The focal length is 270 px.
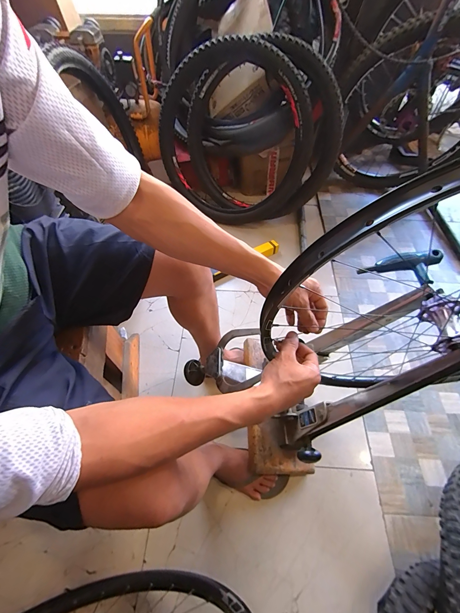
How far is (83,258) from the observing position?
47.9 cm

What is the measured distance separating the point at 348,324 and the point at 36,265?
623 mm

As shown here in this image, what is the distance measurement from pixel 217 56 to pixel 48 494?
53.28 inches

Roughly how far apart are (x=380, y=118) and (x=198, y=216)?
135.9cm

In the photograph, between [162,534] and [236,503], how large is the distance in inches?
7.88

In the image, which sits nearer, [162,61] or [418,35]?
[418,35]

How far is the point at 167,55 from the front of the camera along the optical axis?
3.874 ft

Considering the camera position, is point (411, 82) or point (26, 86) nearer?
point (26, 86)

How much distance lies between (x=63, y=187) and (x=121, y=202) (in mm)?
63

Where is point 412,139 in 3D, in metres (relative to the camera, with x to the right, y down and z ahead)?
(0.926, -0.851, 1.384)

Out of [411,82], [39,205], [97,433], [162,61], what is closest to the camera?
[97,433]

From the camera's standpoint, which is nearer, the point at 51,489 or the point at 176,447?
the point at 51,489

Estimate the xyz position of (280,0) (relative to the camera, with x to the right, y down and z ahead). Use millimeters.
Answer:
(192, -1166, 1034)

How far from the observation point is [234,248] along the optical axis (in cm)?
41.1

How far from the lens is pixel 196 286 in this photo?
57.4cm

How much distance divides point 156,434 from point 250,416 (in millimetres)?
118

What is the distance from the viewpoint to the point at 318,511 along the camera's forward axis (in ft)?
2.357

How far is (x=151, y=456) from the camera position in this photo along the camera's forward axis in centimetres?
29.6

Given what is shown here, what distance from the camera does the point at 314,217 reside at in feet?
4.603

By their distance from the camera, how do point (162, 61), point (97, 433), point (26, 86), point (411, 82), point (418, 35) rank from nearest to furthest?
1. point (26, 86)
2. point (97, 433)
3. point (418, 35)
4. point (411, 82)
5. point (162, 61)

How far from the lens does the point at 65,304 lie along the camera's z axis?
0.494 m

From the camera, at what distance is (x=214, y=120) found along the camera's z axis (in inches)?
48.22

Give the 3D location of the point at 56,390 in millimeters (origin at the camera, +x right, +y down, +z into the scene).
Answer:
(-245, 119, 385)
